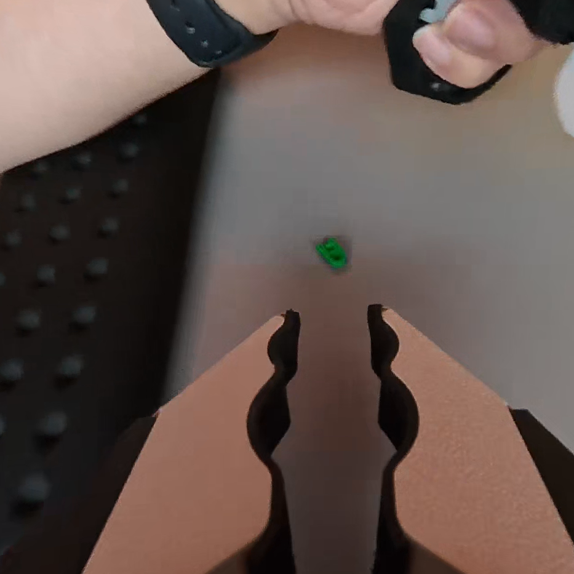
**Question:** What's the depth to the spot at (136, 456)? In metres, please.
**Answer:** 0.086 m

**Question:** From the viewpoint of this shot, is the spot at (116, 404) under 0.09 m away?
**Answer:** Nope

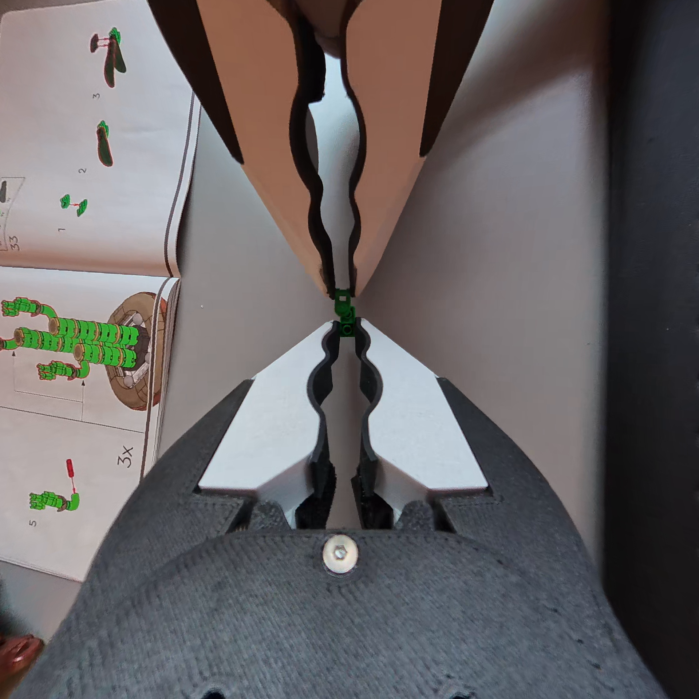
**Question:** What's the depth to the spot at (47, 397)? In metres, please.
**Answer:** 0.193 m

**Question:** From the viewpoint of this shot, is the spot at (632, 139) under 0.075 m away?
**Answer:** Nope

